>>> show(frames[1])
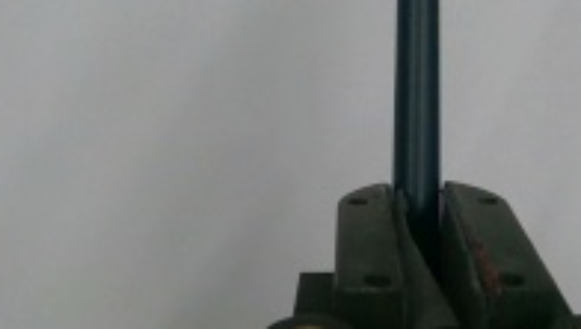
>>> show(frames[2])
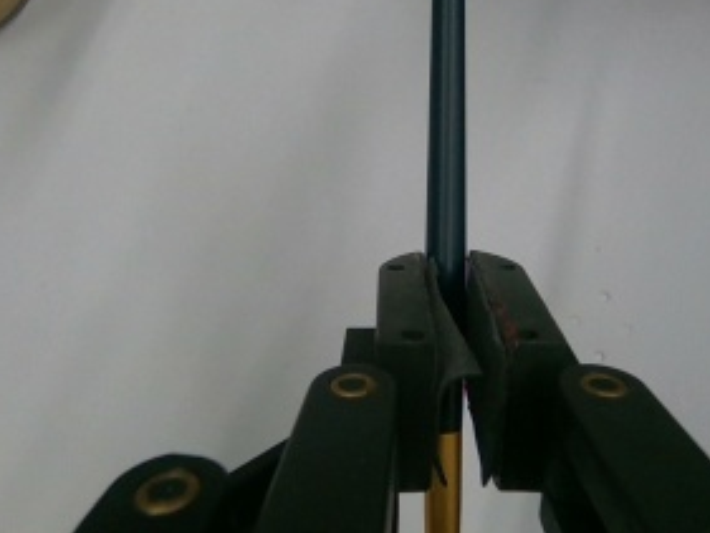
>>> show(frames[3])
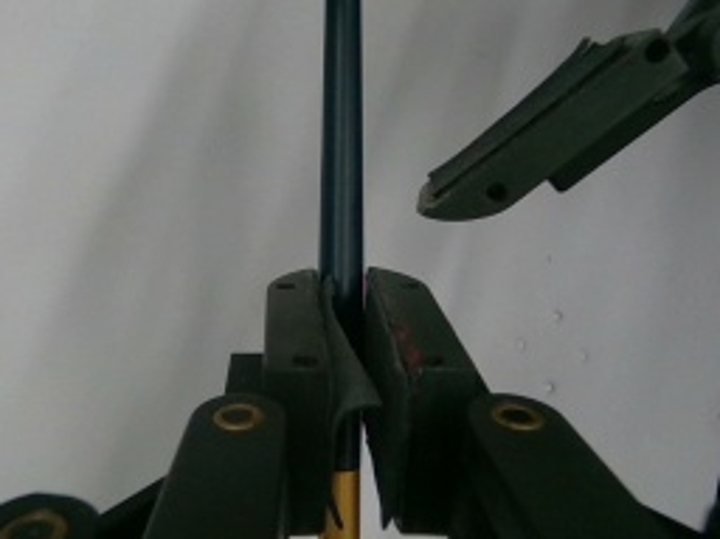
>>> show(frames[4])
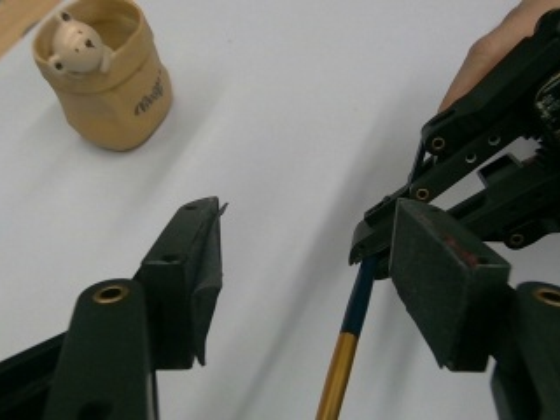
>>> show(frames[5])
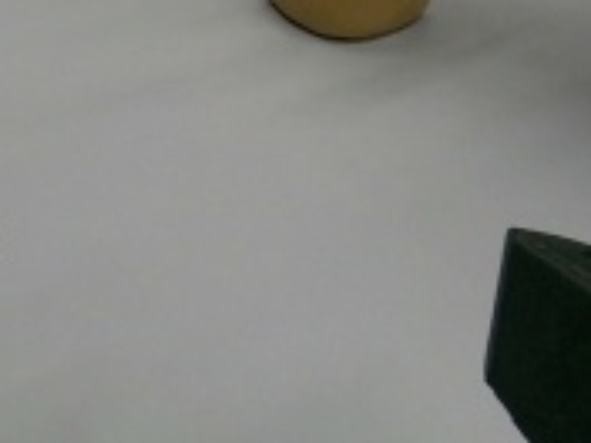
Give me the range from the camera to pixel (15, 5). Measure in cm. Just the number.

32.6

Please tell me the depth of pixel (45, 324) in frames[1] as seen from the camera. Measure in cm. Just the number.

18.7

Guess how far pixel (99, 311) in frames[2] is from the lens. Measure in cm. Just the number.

20.2

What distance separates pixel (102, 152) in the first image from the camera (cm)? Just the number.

19.5

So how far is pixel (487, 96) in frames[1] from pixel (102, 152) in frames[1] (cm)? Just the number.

11.4

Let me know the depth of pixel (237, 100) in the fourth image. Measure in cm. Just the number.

32.1

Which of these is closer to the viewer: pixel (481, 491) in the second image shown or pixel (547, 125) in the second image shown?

pixel (481, 491) in the second image shown

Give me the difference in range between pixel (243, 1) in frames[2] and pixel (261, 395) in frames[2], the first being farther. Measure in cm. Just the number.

4.1

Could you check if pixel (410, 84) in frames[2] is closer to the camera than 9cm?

no

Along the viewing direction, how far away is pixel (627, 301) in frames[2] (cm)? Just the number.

19.7

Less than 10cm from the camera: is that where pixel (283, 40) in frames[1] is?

no

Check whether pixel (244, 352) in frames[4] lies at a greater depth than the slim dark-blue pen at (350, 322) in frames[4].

yes

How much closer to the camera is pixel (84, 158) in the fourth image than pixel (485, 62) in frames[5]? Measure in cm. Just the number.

6.7

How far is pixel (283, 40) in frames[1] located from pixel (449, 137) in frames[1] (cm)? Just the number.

5.7

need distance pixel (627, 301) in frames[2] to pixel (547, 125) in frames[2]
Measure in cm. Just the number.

7.7

